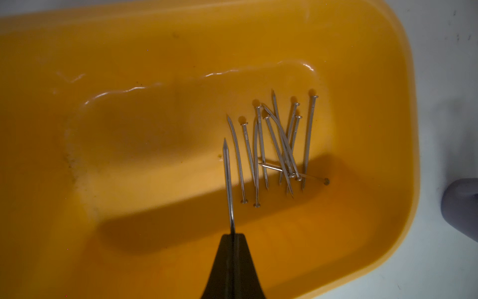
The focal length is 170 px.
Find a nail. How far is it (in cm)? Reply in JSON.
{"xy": [234, 137], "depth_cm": 14.5}
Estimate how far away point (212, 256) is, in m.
0.14
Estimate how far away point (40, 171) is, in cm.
10.5
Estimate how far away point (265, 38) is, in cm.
11.3
